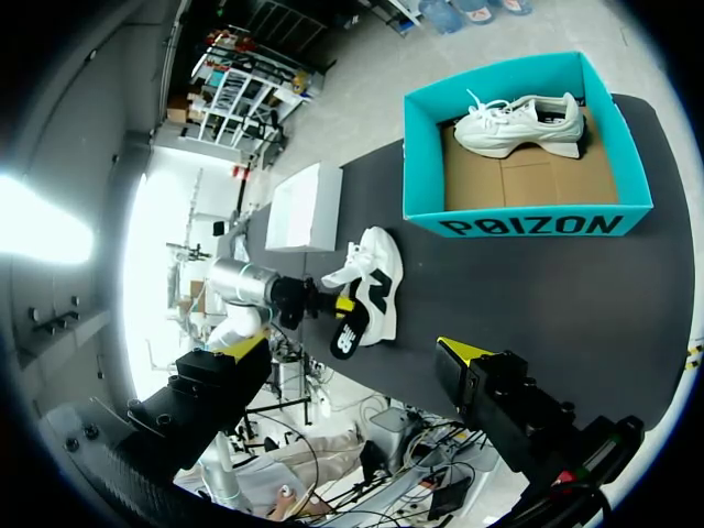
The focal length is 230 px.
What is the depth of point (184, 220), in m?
3.599
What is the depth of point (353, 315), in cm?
50.0
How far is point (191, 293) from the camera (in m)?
3.536
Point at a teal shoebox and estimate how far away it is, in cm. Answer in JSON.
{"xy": [433, 195], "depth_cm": 44.2}
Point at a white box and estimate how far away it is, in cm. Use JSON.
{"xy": [306, 200], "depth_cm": 92.9}
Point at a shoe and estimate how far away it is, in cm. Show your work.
Position in the image: (372, 270)
Endpoints: (349, 246), (395, 323)
Apparent size = √((395 − 349)² + (323 − 246)²) = 90 px
Physical size ≈ 21.7 cm
Distance = focal length × physical size / apparent size = 230 × 21.7 / 90 = 55.5 cm
